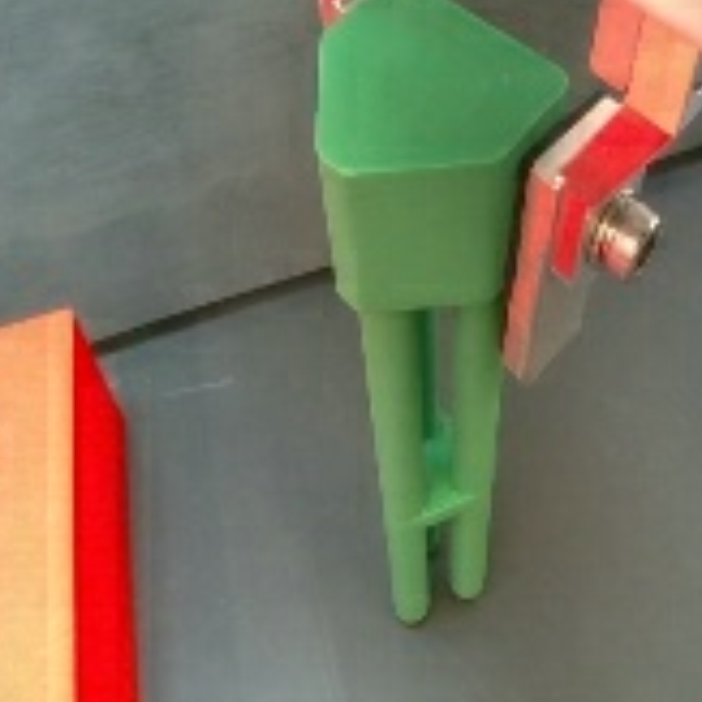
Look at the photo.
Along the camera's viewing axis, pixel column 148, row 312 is 11.6 inches out.
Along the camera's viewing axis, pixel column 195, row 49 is 11.3 inches out.
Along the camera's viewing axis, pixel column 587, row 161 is 4.1 inches out.
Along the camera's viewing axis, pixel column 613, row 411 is 10.2 inches out.
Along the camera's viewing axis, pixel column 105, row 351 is 11.8 inches out.
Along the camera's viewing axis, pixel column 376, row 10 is 5.1 inches out.
